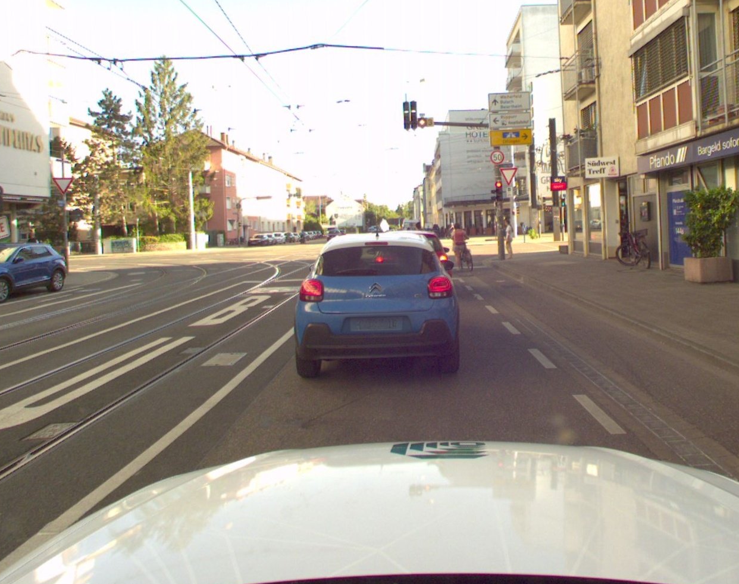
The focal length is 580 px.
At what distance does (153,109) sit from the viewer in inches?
2293

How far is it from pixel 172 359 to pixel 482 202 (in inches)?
2383

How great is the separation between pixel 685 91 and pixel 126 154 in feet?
189

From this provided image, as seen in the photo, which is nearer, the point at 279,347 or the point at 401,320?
the point at 401,320

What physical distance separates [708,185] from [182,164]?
54604 mm

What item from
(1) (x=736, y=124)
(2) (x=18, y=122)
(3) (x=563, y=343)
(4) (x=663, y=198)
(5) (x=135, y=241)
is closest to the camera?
(3) (x=563, y=343)

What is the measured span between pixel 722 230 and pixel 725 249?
0.91m

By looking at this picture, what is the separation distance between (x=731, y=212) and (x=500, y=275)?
24.3 ft

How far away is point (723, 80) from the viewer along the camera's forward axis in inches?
406

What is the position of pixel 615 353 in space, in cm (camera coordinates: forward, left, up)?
(654, -287, -70)

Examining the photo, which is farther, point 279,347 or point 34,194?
point 34,194

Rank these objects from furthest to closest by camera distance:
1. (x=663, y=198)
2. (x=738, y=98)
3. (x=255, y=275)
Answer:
1. (x=255, y=275)
2. (x=663, y=198)
3. (x=738, y=98)

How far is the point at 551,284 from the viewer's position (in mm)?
12778

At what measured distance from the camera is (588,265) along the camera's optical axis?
53.7 ft

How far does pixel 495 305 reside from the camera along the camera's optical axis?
36.6 ft

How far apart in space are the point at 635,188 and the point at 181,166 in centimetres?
5141

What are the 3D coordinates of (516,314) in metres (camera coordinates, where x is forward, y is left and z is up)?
(10.00, -2.62, -0.37)

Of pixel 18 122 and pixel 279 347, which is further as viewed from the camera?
pixel 18 122

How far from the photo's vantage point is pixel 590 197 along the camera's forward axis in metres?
20.1

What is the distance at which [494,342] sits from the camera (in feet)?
25.1

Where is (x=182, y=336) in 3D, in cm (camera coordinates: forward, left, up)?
(901, 268, -60)

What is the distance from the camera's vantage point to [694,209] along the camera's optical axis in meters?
10.9

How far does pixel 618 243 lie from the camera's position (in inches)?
708
